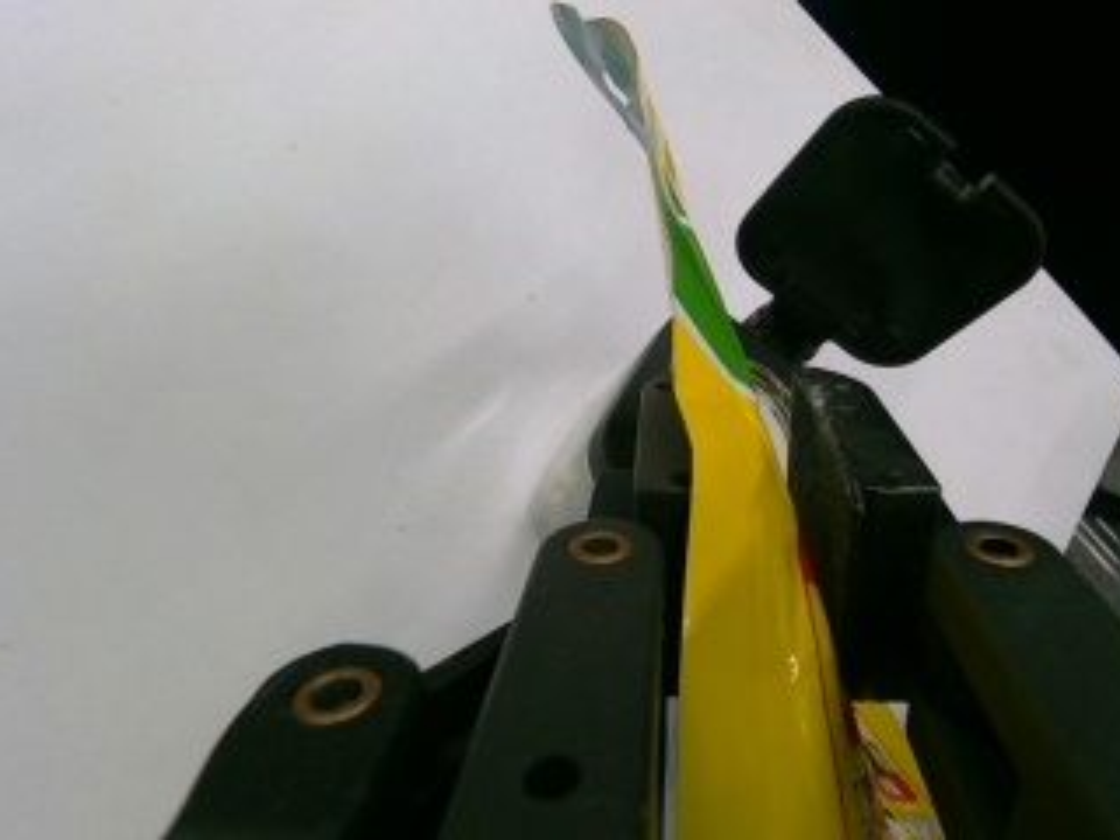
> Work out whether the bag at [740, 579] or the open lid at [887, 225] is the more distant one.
The open lid.
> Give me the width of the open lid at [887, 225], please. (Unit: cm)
I'd say 7.3 cm.
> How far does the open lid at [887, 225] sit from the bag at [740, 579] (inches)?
About 6.4 in.
